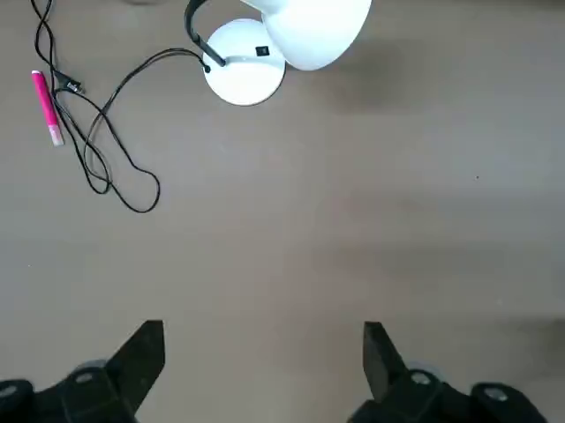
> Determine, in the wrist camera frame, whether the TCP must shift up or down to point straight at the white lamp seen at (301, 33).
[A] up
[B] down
[A]
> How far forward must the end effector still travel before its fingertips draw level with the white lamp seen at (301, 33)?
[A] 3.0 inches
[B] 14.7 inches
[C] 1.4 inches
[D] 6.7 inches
[D]
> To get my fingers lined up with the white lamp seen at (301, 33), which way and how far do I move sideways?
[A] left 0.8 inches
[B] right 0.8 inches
[B]
